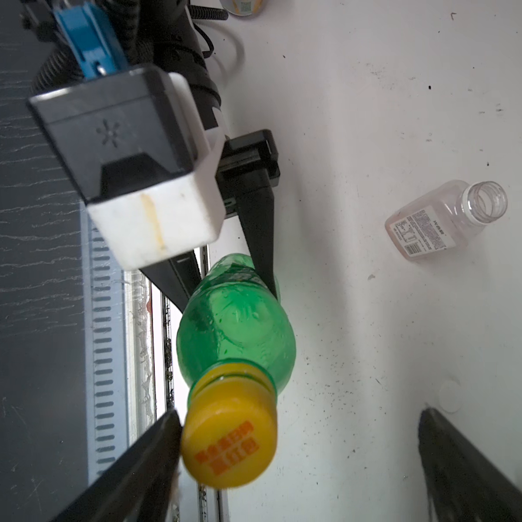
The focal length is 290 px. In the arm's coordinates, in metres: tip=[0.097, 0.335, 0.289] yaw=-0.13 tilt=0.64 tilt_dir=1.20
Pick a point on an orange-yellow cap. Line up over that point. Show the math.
Orange-yellow cap: pixel (230, 445)
Going straight down, the gripper lands at: (284, 382)
Error right in the picture ≈ -0.023 m
Error up in the picture ≈ -0.003 m
Picture right, in the arm's axes = (cos(yaw), sin(yaw)) = (cos(-0.13), sin(-0.13)) = (0.992, -0.130)
Picture up, in the arm's axes = (-sin(yaw), cos(yaw)) = (0.130, 0.992)
Move = error right × picture right + error up × picture up = -0.023 × (0.992, -0.130) + (-0.003) × (0.130, 0.992) = (-0.023, 0.000) m
Target = tip + move = (0.097, 0.335) + (-0.023, 0.000) = (0.074, 0.335) m
Distance to move = √((-0.023)² + 0.000²) = 0.023 m
Lined up before the move (within 0.02 m)? 0.023 ≥ 0.02, so no
